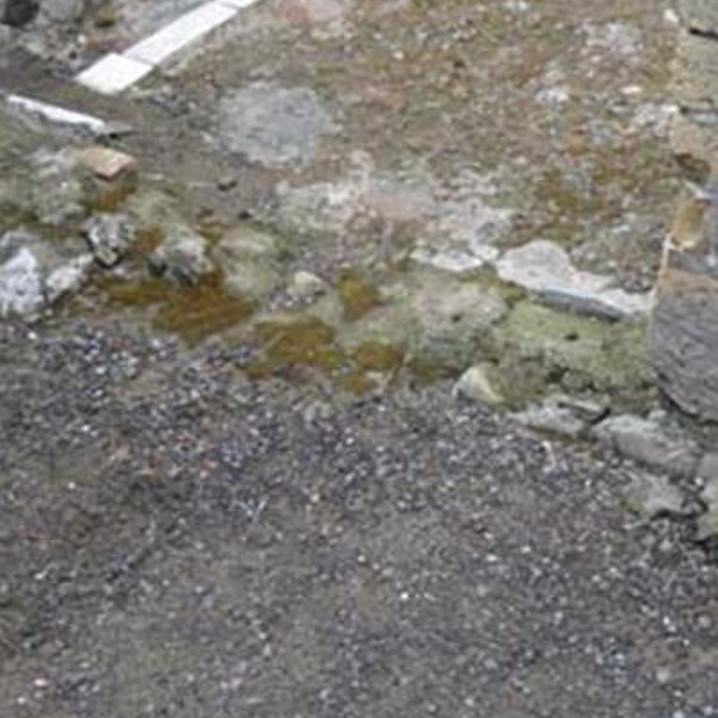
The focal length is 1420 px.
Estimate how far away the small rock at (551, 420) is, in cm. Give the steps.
Opposite edges: (514, 413), (586, 432)
True size ≈ 20.4 cm
Size in pixels = sqrt((586 - 514)^2 + (432 - 413)^2) = 74 px
Distance = focal length * true size / size in pixels = 1420 * 20.4 / 74 = 391.5 cm
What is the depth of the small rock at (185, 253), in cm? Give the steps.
Opposite edges: (148, 256), (211, 256)
True size ≈ 19.3 cm
Size in pixels = 211 - 148 = 63 px
Distance = focal length * true size / size in pixels = 1420 * 19.3 / 63 = 435.0 cm
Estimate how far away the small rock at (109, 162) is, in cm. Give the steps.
Opposite edges: (77, 153), (132, 172)
True size ≈ 19.6 cm
Size in pixels = sqrt((132 - 77)^2 + (172 - 153)^2) = 58 px
Distance = focal length * true size / size in pixels = 1420 * 19.6 / 58 = 479.9 cm
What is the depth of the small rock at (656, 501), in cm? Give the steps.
Opposite edges: (624, 498), (687, 498)
True size ≈ 16.0 cm
Size in pixels = 687 - 624 = 63 px
Distance = focal length * true size / size in pixels = 1420 * 16.0 / 63 = 360.6 cm
